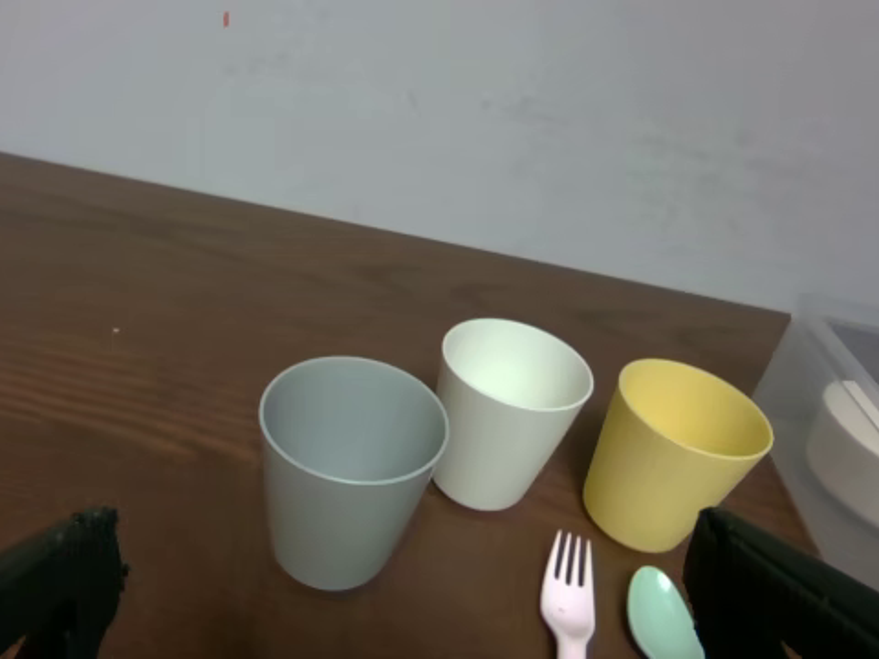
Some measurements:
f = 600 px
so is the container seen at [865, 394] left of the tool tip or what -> no
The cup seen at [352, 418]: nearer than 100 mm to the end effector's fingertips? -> no
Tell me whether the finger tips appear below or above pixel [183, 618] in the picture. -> In the picture, the finger tips are above pixel [183, 618].
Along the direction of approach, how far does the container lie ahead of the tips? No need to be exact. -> Something like 203 mm.
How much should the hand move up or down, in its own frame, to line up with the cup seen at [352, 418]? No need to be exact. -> The gripper's vertical error to the cup seen at [352, 418], expressed in its own frame, is 92 mm down.
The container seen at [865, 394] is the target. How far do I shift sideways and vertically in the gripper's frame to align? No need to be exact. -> It's 256 mm to the right and 100 mm down in the gripper's frame.
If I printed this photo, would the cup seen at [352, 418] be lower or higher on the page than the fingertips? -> The cup seen at [352, 418] is higher in the photo.
